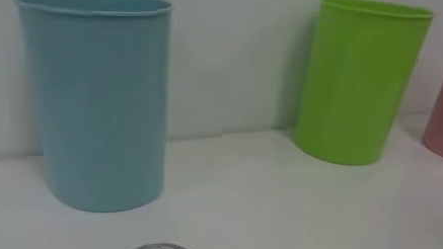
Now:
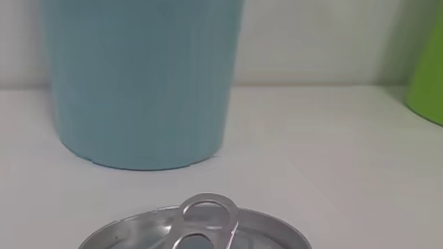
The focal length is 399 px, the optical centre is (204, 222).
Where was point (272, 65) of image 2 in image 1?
[196, 123]
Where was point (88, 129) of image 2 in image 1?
[74, 189]
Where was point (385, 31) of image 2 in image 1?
[274, 93]
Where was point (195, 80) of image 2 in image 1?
[139, 155]
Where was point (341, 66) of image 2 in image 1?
[246, 119]
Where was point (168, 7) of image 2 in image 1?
[119, 120]
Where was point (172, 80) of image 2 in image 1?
[125, 157]
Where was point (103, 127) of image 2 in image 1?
[84, 187]
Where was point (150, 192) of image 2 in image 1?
[118, 226]
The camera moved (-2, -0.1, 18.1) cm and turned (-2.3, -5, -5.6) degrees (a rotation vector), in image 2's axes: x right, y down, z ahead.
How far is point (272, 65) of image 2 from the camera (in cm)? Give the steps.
In image 1: (196, 123)
Lens distortion: small
Without the rotation = (196, 123) rotated by (2.3, 5, 5.6) degrees = (242, 107)
Shift in y = 107 - 65 = 42 px
Pixels from centre = 107 - 222 = -115 px
Depth = (focal length * move down - pixels from centre * move ahead) / shift = (399 * (-0.1) - (-115) * 18.1) / 42 = (-39.9 - (-2081.5)) / 42 = 2041.6 / 42 = 48.6 cm
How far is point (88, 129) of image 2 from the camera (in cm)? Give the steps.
In image 1: (74, 189)
Lens distortion: small
Without the rotation = (74, 189) rotated by (2.3, 5, 5.6) degrees = (115, 163)
Shift in y = 163 - 129 = 34 px
Pixels from centre = 163 - 222 = -59 px
Depth = (focal length * move down - pixels from centre * move ahead) / shift = (399 * (-0.1) - (-59) * 18.1) / 34 = (-39.9 - (-1067.9)) / 34 = 1028 / 34 = 30.2 cm
